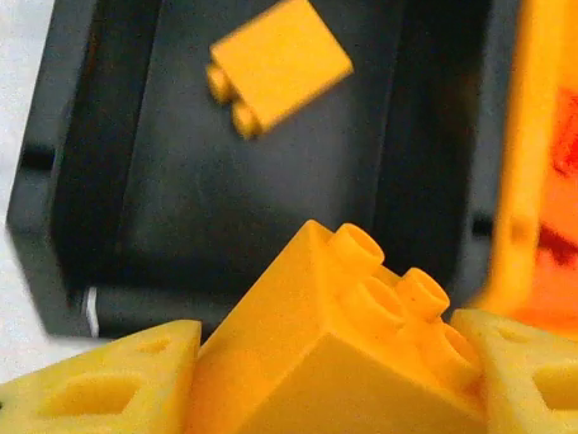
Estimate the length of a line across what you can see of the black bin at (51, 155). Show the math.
Physical size ≈ 12.1 cm
Opposite edges: (34, 93), (505, 93)
Apparent size = 505 − 34 = 471 px
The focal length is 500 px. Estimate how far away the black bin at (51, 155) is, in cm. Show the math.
Depth = focal length × physical size / apparent size = 500 × 12.1 / 471 = 12.8 cm
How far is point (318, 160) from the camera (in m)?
0.206
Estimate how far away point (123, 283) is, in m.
0.156
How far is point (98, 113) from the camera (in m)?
0.143
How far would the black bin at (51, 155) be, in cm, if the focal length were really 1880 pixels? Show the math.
Depth = focal length × physical size / apparent size = 1880 × 12.1 / 471 = 48.3 cm
